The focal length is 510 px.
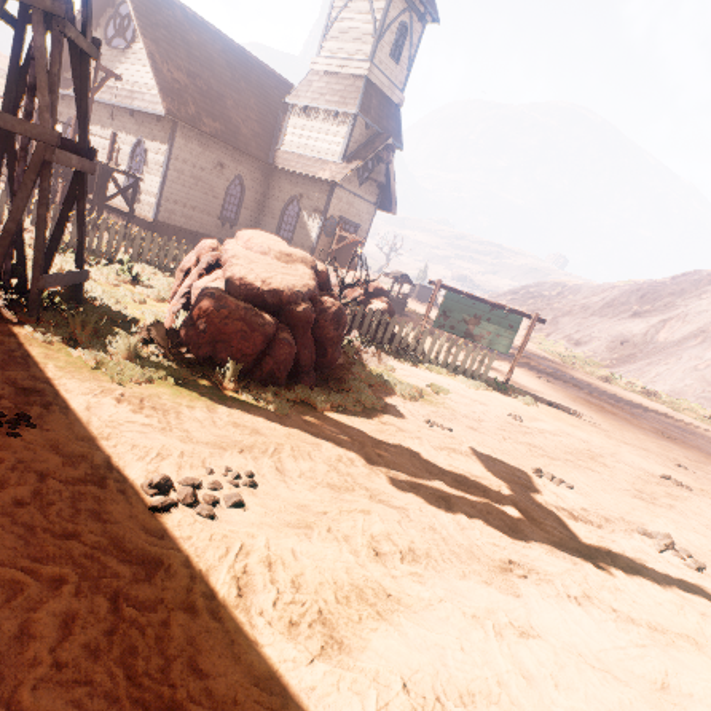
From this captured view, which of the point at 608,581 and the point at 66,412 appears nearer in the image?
the point at 66,412

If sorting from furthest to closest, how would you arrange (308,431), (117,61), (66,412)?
(117,61), (308,431), (66,412)

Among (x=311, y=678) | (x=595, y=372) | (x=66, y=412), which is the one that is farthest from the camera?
(x=595, y=372)

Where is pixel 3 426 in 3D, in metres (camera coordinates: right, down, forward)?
(-2.94, 0.60, 4.00)

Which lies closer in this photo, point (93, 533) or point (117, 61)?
point (93, 533)

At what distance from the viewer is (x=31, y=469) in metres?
3.58

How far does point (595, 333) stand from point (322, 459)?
53679 millimetres

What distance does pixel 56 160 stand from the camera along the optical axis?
21.7 ft

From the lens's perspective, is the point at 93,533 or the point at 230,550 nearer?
the point at 93,533

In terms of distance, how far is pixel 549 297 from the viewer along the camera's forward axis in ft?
219

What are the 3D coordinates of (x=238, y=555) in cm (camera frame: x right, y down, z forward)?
(-84, 144, 345)

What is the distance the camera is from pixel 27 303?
7.24 metres

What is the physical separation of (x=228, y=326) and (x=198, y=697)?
17.7 ft

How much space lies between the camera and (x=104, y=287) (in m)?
10.4

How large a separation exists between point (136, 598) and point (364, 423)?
5.08m

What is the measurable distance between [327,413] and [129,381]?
2775 mm

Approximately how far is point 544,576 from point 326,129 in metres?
23.8

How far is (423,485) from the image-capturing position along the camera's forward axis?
6039mm

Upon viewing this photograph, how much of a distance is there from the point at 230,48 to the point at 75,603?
30.2 meters

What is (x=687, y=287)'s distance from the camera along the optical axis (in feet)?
183

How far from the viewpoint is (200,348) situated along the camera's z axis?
7.17 meters

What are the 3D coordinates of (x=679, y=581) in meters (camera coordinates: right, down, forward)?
(3.73, 2.63, 5.94)

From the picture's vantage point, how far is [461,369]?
14.8 m
